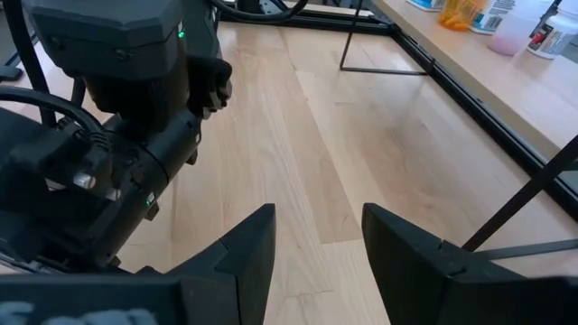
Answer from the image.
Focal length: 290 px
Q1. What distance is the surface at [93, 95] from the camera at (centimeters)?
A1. It's roughly 15.3 cm from the lens.

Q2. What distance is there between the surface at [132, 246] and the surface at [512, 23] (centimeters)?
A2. Approximately 45.6 cm.

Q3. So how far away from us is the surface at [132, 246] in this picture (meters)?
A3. Around 0.255 m.

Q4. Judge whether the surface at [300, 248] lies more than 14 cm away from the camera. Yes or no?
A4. Yes

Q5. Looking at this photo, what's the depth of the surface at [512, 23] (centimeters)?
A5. Its depth is about 32.3 cm.

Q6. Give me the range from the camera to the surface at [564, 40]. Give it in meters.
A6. Roughly 0.337 m from the viewpoint.

